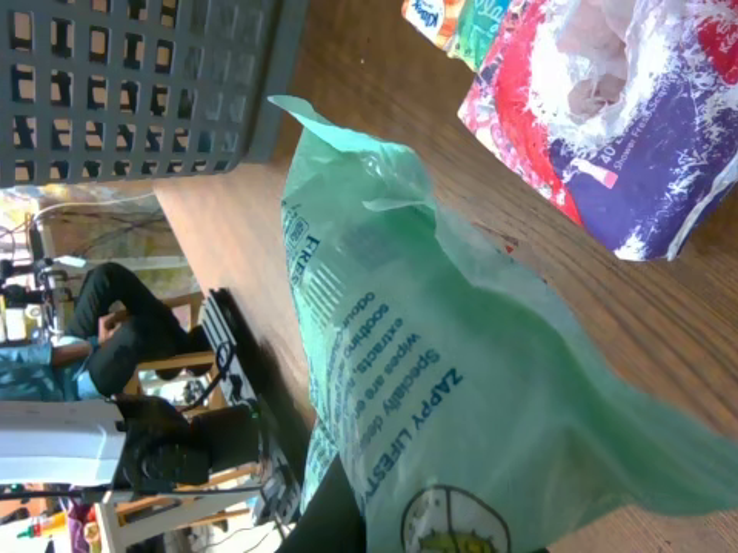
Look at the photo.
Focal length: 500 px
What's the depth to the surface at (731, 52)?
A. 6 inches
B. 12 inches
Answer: A. 6 inches
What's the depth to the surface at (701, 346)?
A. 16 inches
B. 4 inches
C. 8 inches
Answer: C. 8 inches
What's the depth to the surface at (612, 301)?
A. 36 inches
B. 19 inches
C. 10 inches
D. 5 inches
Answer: C. 10 inches
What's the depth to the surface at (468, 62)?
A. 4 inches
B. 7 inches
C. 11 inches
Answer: C. 11 inches
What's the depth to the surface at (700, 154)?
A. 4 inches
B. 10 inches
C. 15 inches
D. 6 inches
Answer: D. 6 inches
